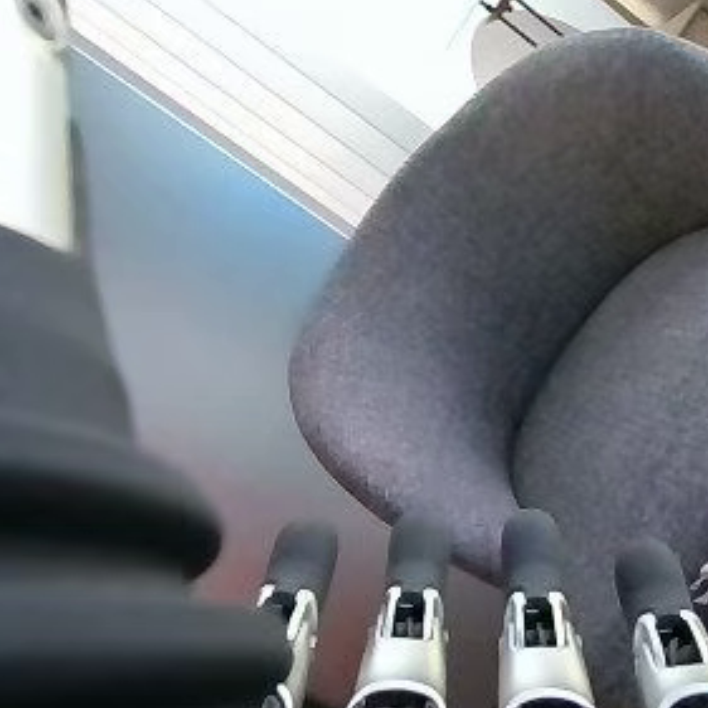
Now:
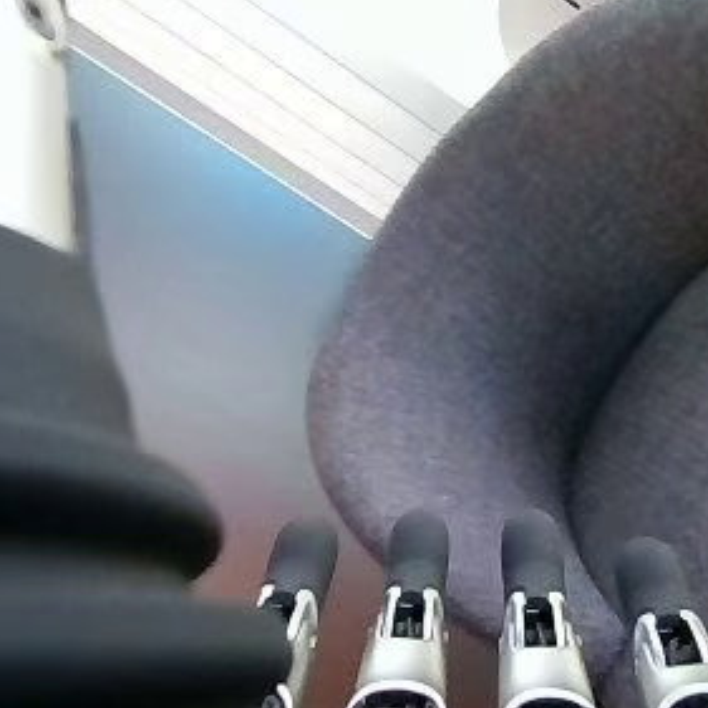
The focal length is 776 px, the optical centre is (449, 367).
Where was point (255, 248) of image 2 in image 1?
[246, 244]
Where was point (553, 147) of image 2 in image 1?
[505, 164]
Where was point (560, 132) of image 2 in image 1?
[511, 151]
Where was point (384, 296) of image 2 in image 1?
[358, 286]
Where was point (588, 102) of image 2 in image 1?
[533, 127]
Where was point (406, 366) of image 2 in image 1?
[376, 345]
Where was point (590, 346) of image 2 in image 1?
[534, 334]
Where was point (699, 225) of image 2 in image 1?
[624, 233]
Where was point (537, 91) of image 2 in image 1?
[493, 117]
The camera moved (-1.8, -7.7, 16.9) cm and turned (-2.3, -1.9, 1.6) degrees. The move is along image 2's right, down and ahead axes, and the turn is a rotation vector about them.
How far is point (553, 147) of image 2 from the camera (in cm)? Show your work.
Match in image 1: (505, 164)
Lens distortion: small
Without the rotation = (505, 164) rotated by (2.3, 1.9, -1.6) degrees = (526, 128)
Disparity in x = 526 - 553 = -27 px
Pixels from centre = 526 - 449 = 77 px
Depth = (focal length * move right - pixels from centre * move ahead) / disparity = (776 * (-1.8) - 77 * 16.9) / (-27) = (-1396.8 - 1301.3) / (-27) = -2698.1 / (-27) = 99.9 cm
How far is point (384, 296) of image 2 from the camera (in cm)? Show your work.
Match in image 1: (358, 286)
Lens distortion: small
Without the rotation = (358, 286) rotated by (2.3, 1.9, -1.6) degrees = (381, 257)
Disparity in y = 257 - 296 = -39 px
Pixels from centre = 257 - 367 = -110 px
Depth = (focal length * move down - pixels from centre * move ahead) / disparity = (776 * (-7.7) - (-110) * 16.9) / (-39) = (-5975.2 - (-1859)) / (-39) = -4116.2 / (-39) = 105.5 cm
